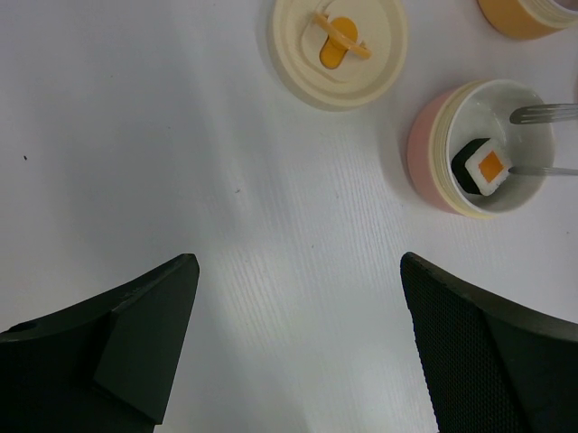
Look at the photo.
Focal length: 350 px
**Give the pixel coordinates of the sushi roll. If something is missing from the image, reply 'null'.**
(483, 167)

**Where in the image can you see the pink-rimmed bowl? If something is missing from the image, reply 'null'.**
(424, 153)

